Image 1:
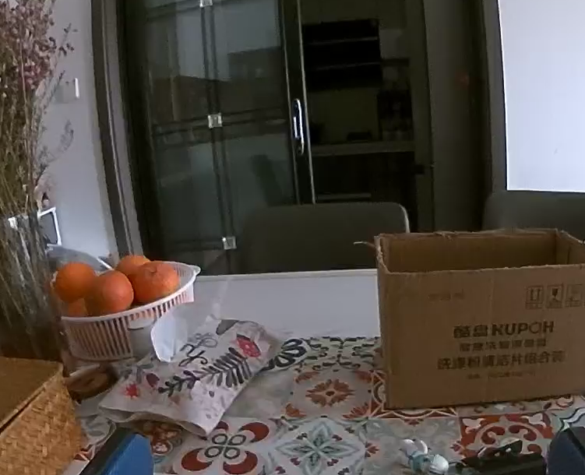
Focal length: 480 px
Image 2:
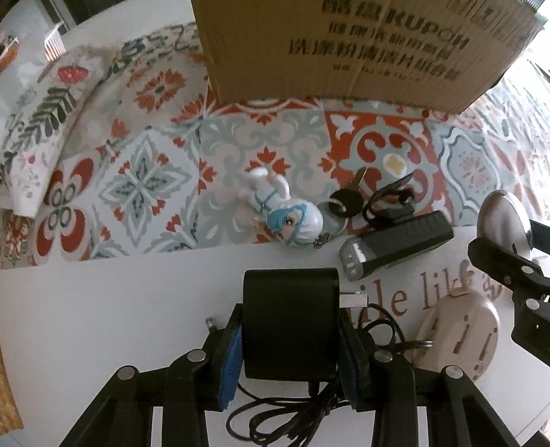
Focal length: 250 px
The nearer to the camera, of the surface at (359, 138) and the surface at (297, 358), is the surface at (297, 358).
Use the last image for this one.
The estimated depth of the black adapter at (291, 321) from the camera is 9.6 centimeters.
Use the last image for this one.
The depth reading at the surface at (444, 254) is 14.4 centimeters.
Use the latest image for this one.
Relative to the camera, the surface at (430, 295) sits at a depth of 13.7 centimeters.
